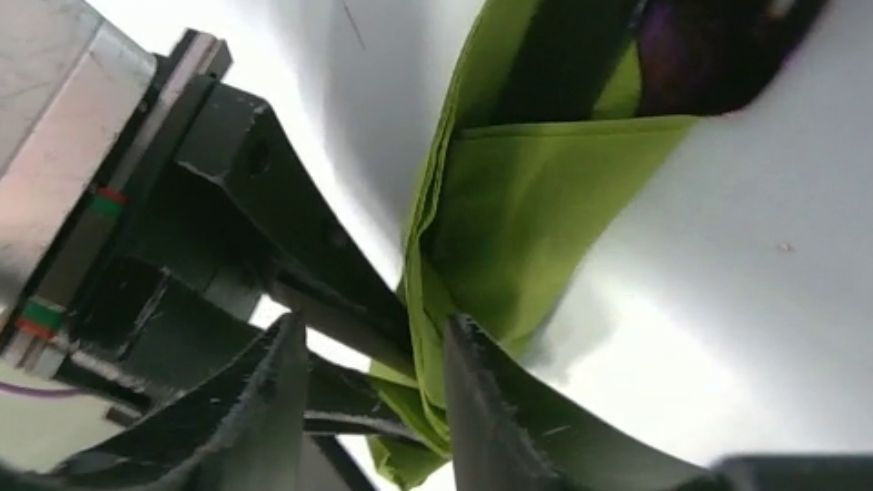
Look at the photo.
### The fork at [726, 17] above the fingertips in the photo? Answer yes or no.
yes

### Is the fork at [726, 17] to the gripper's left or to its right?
right

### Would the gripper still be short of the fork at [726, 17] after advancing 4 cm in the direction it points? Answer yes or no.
no

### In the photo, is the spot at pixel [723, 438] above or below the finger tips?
below

